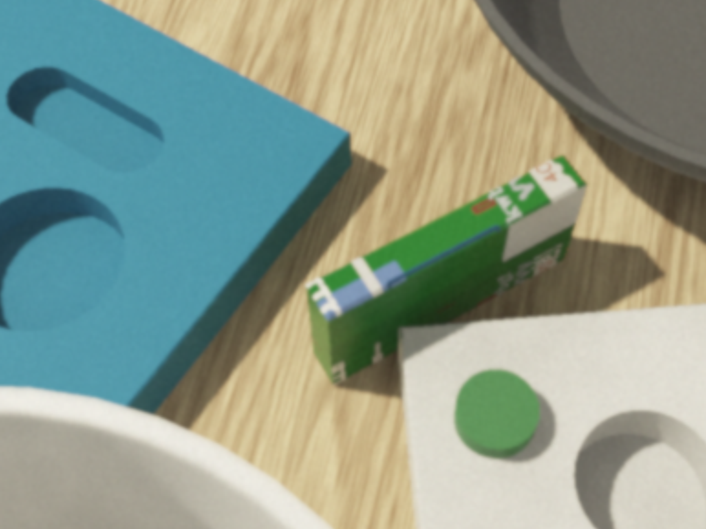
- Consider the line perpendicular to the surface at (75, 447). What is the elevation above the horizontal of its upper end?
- 0°
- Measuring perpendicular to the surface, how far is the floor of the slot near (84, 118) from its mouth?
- 0.008 meters
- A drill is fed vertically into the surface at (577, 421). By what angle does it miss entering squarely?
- 0°
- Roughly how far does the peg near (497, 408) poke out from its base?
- 0.006 meters
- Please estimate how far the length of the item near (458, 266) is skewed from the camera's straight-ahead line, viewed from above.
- 62°
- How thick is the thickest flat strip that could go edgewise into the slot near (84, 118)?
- 0.018 meters
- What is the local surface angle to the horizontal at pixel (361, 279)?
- 0°
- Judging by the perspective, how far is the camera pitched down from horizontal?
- 61°
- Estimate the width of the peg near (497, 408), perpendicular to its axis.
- 0.018 meters
